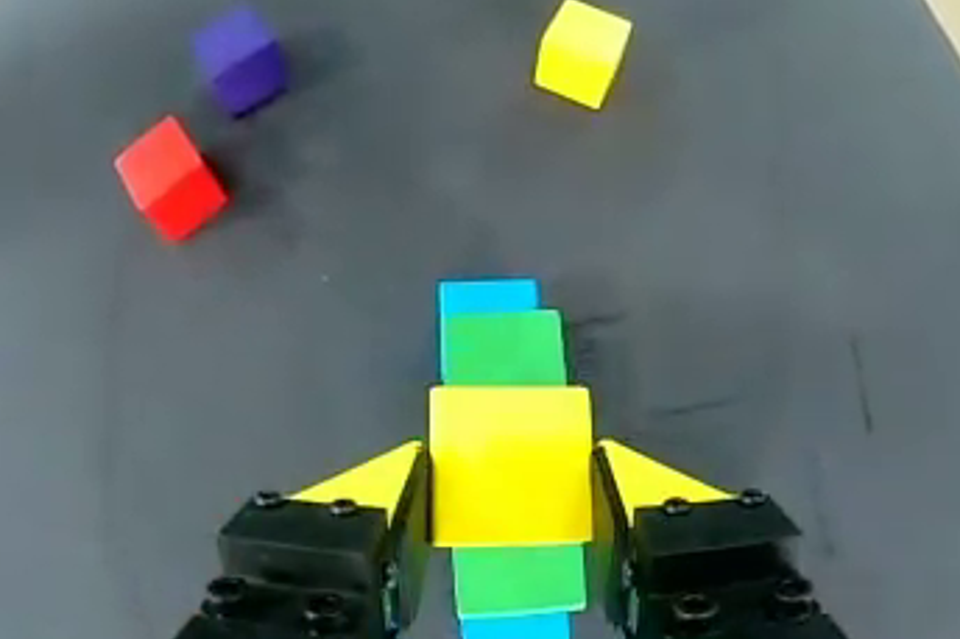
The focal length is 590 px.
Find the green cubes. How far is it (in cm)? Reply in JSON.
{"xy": [503, 350], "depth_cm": 14.2}
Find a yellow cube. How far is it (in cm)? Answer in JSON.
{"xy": [512, 461], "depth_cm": 11.3}
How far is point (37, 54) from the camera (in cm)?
23.4
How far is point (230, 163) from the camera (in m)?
0.220
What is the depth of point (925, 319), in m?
0.226
